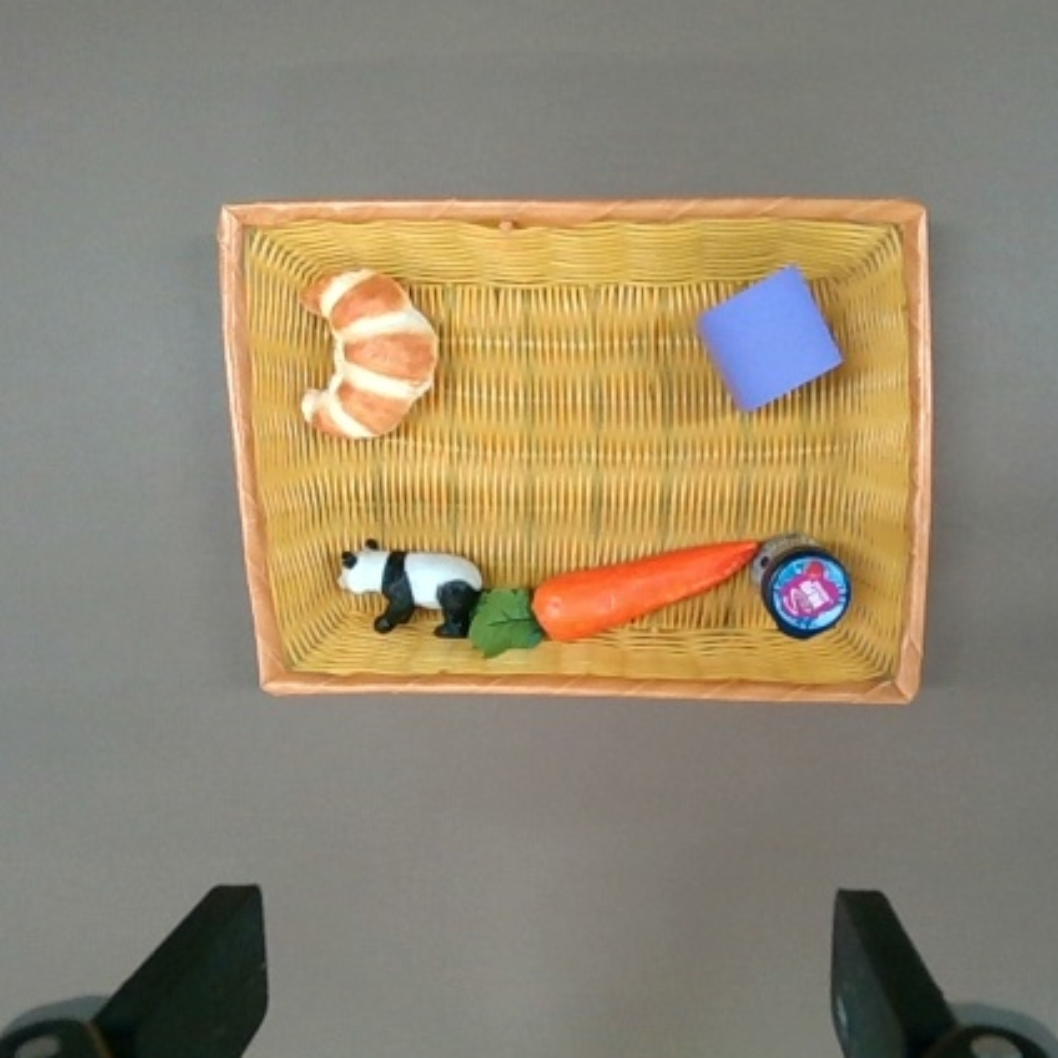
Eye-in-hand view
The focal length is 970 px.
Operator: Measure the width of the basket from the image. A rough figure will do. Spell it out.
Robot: Twenty-eight centimetres
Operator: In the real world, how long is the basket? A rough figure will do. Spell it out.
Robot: Forty centimetres
